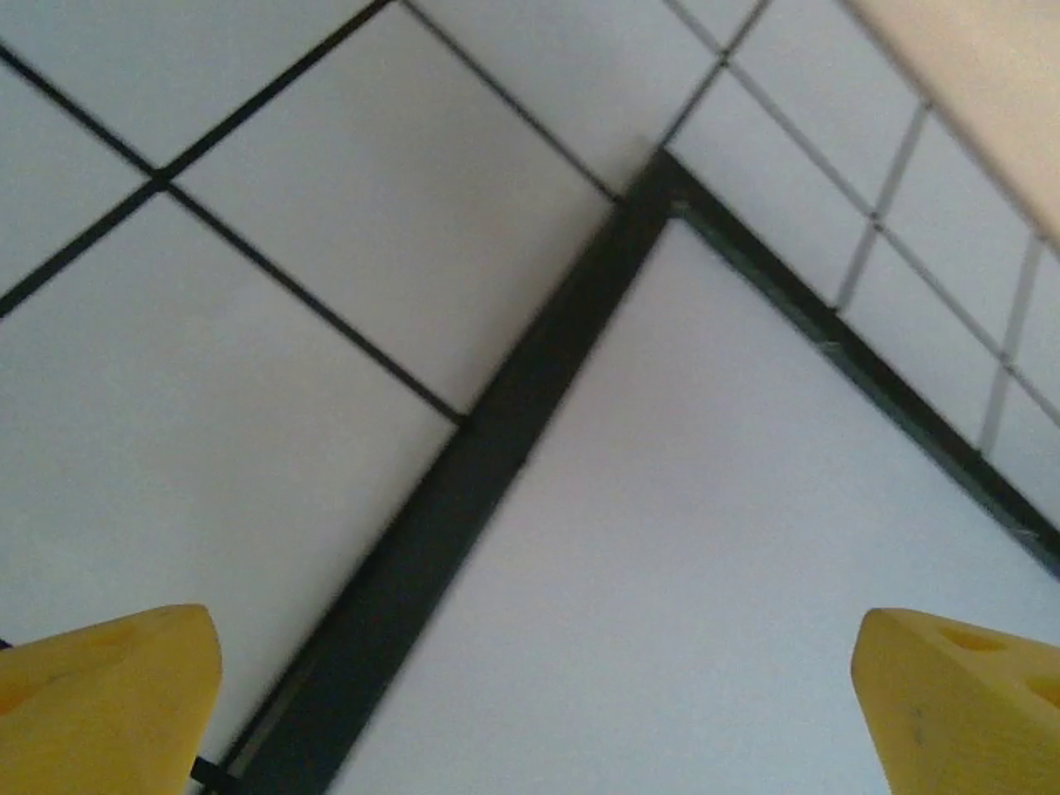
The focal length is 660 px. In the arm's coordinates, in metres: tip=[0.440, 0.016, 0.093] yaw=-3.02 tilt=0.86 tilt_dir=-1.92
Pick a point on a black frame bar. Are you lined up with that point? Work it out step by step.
Black frame bar: at (303, 729)
Where the gripper would land, going straight down: (384, 619)
Error right in the picture ≈ -0.017 m
Error up in the picture ≈ -0.023 m
Picture right, in the arm's axes = (cos(yaw), sin(yaw)) = (cos(-3.02), sin(-3.02)) = (-0.993, -0.121)
Picture up, in the arm's axes = (-sin(yaw), cos(yaw)) = (0.121, -0.993)
Move = error right * picture right + error up * picture up = -0.017 * (-0.993, -0.121) + (-0.023) * (0.121, -0.993) = (0.014, 0.025) m
Target = tip + move = (0.440, 0.016) + (0.014, 0.025) = (0.454, 0.041) m
Distance to move = sqrt(0.014^2 + 0.025^2) = 0.029 m
Lined up (within 0.02 m)? 0.029 >= 0.02, so no
